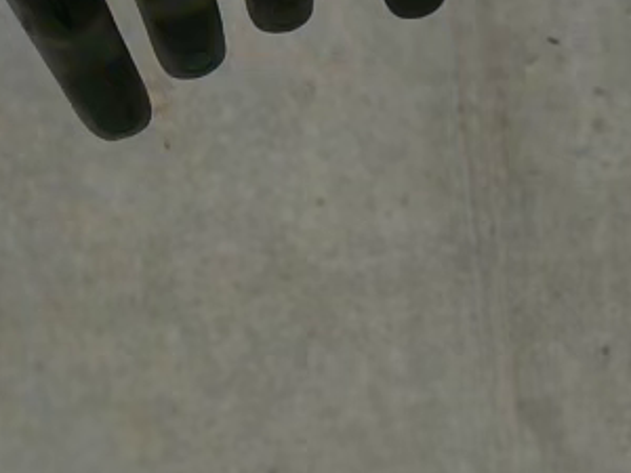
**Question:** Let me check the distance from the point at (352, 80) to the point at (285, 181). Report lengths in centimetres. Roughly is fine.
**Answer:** About 10 cm, straight-line.

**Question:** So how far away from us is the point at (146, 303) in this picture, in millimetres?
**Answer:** Estimated at 671 mm.

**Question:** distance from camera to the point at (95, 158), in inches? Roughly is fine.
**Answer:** It's about 26 in away.

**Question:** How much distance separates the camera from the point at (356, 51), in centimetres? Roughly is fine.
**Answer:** Around 68 cm.

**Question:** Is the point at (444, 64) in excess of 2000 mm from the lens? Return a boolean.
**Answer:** false

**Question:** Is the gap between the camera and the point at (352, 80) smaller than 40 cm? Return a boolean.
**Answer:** false

